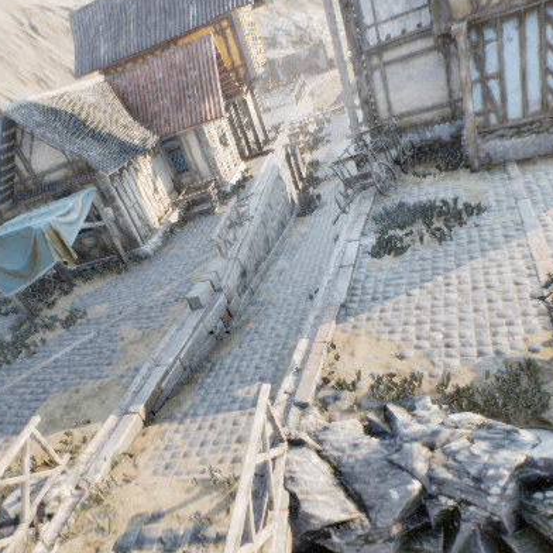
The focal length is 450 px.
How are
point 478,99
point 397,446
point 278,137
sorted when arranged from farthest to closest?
1. point 278,137
2. point 478,99
3. point 397,446

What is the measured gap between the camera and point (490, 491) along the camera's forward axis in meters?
5.52

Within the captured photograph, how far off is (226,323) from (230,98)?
15.2 metres

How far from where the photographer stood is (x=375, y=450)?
6.25 m

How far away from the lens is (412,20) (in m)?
15.1

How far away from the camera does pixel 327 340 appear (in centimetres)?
894

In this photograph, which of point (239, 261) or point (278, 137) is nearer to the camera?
point (239, 261)

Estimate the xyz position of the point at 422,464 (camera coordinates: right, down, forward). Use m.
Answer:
(1.92, 2.50, 5.91)

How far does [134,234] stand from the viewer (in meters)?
17.2

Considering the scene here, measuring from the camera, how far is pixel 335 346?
29.0 feet

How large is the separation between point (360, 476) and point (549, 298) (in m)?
4.81

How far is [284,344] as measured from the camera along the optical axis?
10.8 meters

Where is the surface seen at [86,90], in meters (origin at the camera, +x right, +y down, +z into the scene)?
(-8.19, -7.89, 19.56)

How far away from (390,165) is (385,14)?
4787mm

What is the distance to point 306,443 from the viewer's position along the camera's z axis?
21.8 ft

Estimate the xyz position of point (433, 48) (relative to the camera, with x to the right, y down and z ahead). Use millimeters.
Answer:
(4991, -7234, 15300)

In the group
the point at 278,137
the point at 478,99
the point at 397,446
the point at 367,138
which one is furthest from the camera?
the point at 278,137

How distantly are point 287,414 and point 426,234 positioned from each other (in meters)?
6.51

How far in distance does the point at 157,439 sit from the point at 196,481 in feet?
6.36

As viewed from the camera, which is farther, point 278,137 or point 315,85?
point 315,85

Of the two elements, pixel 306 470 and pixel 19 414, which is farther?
pixel 19 414

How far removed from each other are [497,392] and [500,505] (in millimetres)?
1650

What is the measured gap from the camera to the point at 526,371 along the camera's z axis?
22.6 feet
